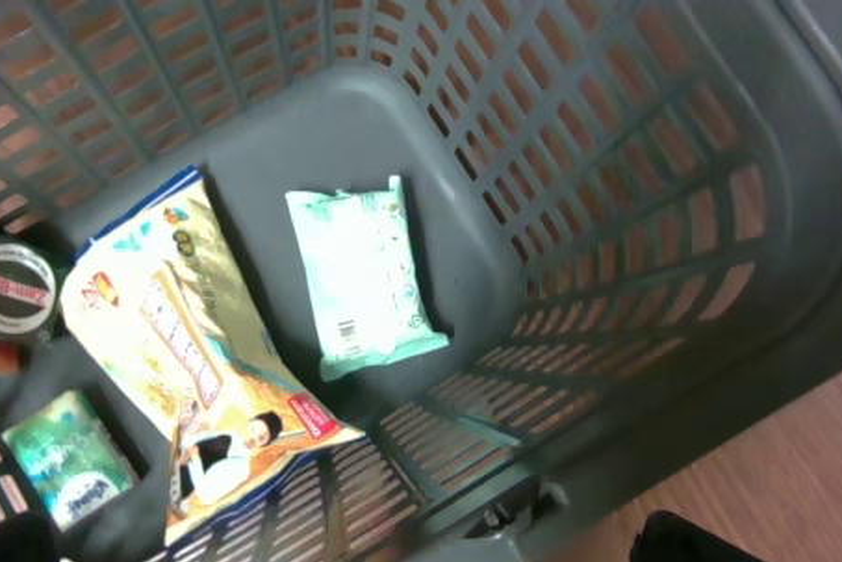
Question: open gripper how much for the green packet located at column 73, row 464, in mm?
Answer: 53

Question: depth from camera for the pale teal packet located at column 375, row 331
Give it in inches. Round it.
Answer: 15

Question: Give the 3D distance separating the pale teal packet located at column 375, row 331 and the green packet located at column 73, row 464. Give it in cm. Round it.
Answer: 21

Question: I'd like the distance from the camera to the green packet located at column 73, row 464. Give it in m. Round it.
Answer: 0.37

